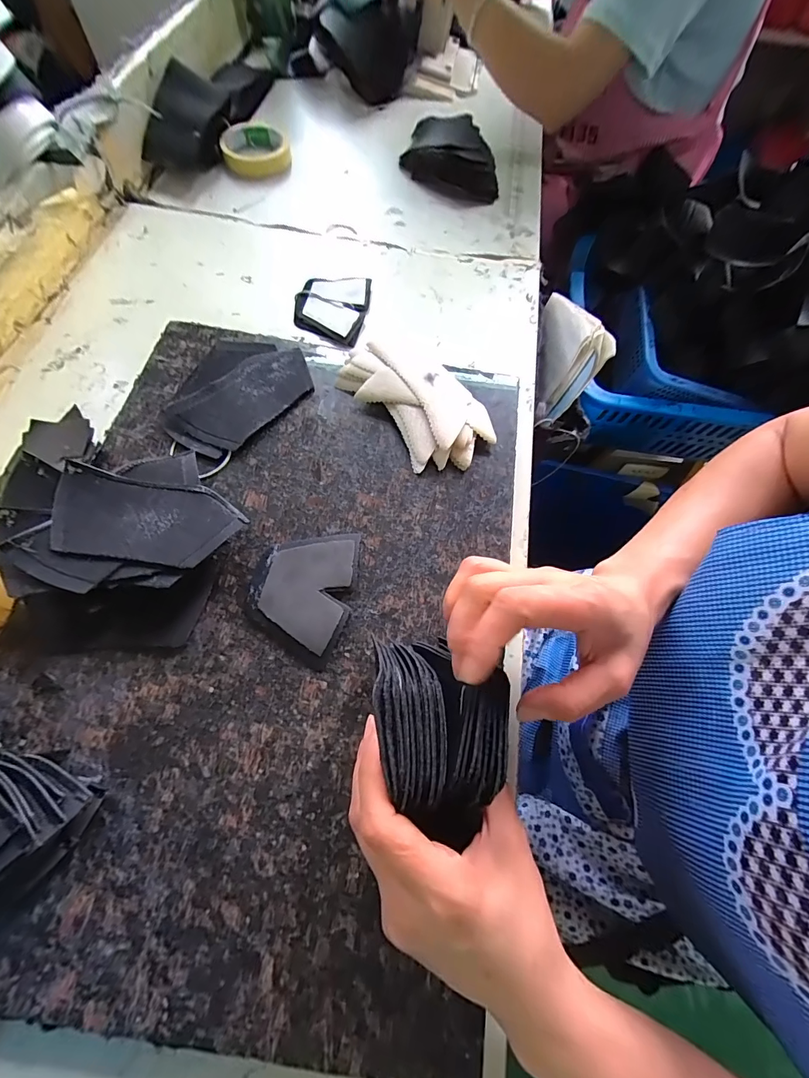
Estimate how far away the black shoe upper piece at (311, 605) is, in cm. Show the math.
Endpoints: (318, 539), (318, 658)
Actual span ≈ 9.0 cm
Apparent span = 658 − 539 = 119 px
Focal length ≈ 400 px
Distance from the camera = focal length × actual span / apparent span = 400 × 9.0 / 119 = 30.3 cm
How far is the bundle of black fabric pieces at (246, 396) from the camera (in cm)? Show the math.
Endpoints: (175, 441), (308, 367)
Actual span ≈ 14.1 cm
Apparent span = √((308 − 175)² + (441 − 367)²) = 152 px
Distance from the camera = focal length × actual span / apparent span = 400 × 14.1 / 152 = 37.1 cm
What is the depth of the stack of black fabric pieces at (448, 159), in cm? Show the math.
Endpoints: (399, 159), (495, 159)
Actual span ≈ 13.3 cm
Apparent span = 495 − 399 = 96 px
Distance from the camera = focal length × actual span / apparent span = 400 × 13.3 / 96 = 55.4 cm
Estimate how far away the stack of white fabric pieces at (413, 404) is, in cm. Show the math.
Endpoints: (363, 346), (470, 466)
Actual span ≈ 15.0 cm
Apparent span = √((470 − 363)² + (466 − 346)²) = 161 px
Distance from the camera = focal length × actual span / apparent span = 400 × 15.0 / 161 = 37.3 cm
